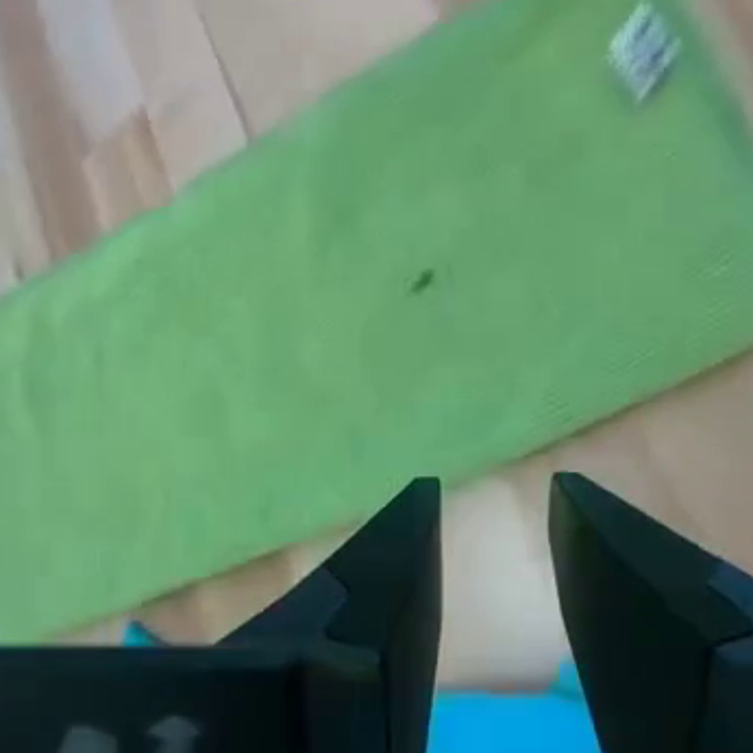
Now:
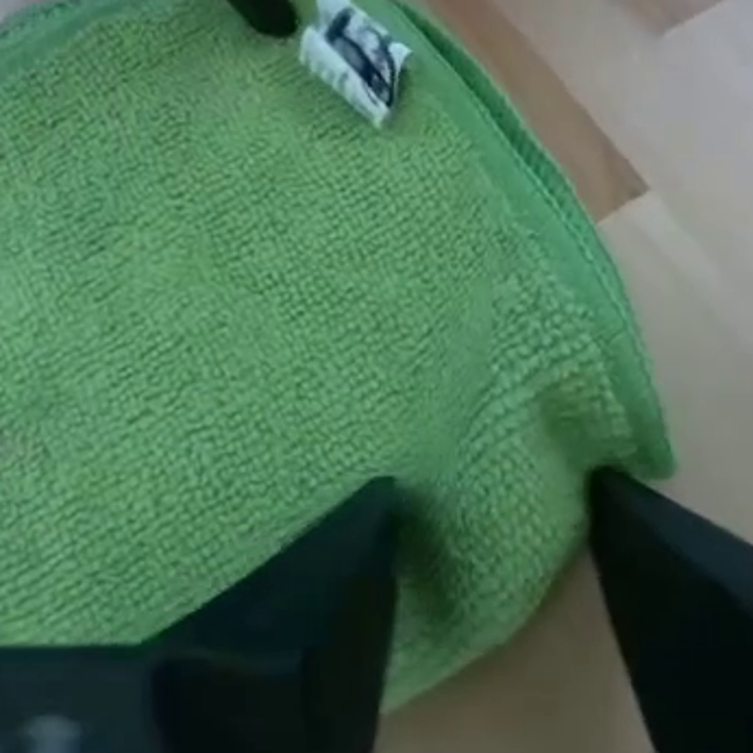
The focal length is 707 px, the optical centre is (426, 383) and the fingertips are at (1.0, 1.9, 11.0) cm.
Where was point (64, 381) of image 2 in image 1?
[473, 246]
